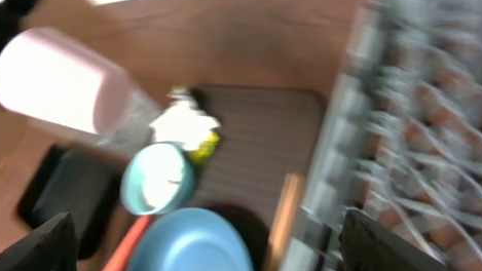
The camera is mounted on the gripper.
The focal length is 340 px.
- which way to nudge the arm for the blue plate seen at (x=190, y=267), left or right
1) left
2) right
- 1) left
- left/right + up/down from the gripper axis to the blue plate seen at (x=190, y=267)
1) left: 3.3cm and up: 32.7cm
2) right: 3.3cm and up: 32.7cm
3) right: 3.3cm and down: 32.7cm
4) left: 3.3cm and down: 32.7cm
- 4) left: 3.3cm and down: 32.7cm
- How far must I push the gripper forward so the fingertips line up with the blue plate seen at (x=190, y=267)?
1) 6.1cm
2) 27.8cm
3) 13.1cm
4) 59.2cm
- 2) 27.8cm
